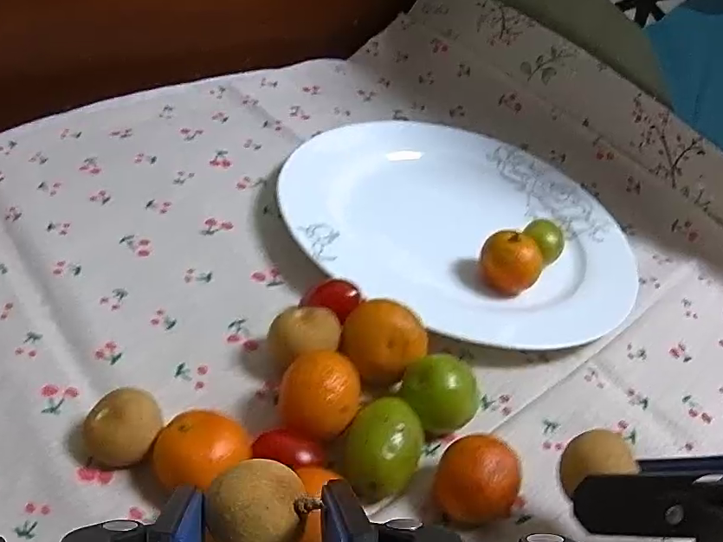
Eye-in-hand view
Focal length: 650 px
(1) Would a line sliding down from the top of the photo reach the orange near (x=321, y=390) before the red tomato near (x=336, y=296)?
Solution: no
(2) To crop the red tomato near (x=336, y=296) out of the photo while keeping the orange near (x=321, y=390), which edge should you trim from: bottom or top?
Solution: top
